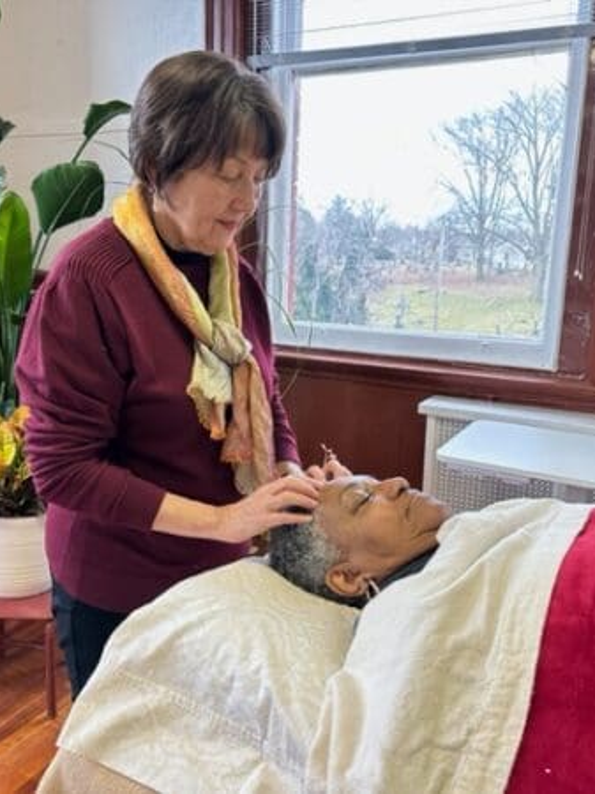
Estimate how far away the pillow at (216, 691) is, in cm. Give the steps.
Edge pixels: (38, 793), (356, 614)
True size: about 46.3 cm
Size in pixels = sqrt((356 - 38)^2 + (793 - 614)^2) = 365 px
Focal length: about 760 px
Distance from the camera = focal length * true size / size in pixels = 760 * 46.3 / 365 = 96.4 cm
